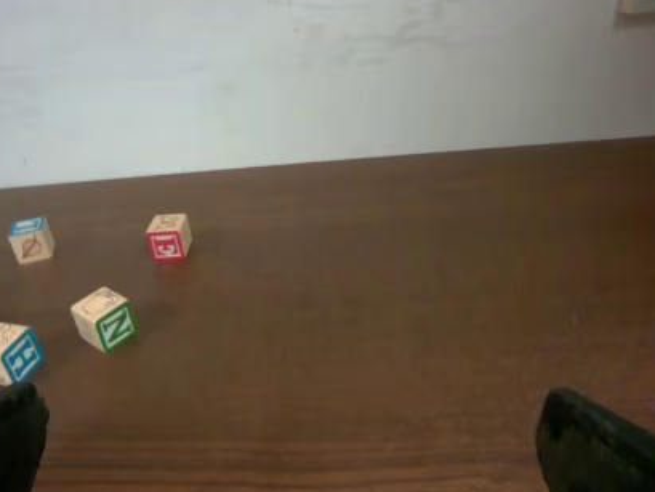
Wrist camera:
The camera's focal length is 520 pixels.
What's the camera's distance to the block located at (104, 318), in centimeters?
35.8 cm.

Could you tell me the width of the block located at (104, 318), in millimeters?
43 mm.

